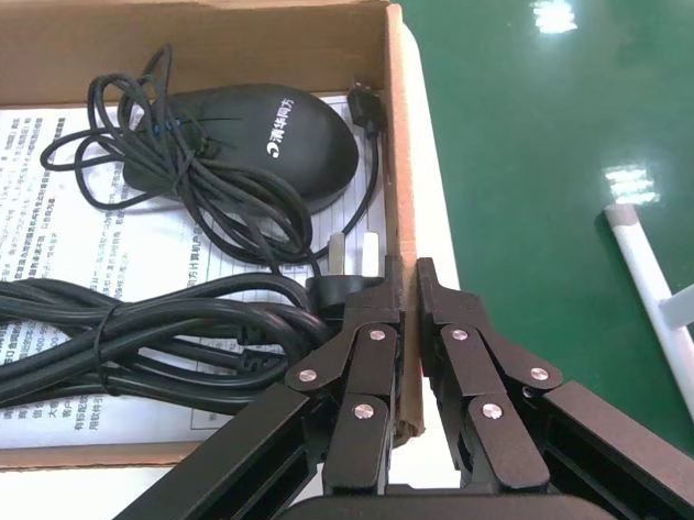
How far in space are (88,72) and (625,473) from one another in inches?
10.91

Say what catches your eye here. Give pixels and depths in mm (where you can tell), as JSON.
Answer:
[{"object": "black mouse", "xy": [244, 141], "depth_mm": 210}, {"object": "storage box", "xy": [46, 47], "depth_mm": 237}, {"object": "coiled power cable", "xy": [100, 328]}, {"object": "printed sheet", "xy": [13, 217], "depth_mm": 238}]

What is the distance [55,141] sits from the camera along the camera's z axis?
10.05 inches

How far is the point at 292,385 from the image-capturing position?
0.097 metres

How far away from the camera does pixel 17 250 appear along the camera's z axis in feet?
0.762

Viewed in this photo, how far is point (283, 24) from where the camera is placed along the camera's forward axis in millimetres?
223

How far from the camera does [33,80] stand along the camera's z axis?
25.2 centimetres

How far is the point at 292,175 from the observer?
0.206 metres

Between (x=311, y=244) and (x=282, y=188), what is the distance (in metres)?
0.032

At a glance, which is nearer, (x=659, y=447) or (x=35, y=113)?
(x=659, y=447)

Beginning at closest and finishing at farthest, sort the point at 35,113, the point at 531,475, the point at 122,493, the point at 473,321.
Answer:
the point at 531,475, the point at 473,321, the point at 122,493, the point at 35,113

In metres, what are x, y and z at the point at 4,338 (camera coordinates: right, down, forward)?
(-0.138, 0.032, 0.203)

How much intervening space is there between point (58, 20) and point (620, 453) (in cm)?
27.1

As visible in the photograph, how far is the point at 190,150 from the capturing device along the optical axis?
0.673 feet

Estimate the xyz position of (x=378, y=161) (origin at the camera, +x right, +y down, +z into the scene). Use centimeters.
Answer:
(1.6, -4.8, 23.2)

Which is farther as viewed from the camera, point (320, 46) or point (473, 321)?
point (320, 46)

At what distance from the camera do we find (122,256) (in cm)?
23.0

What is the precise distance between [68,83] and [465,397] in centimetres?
25.9
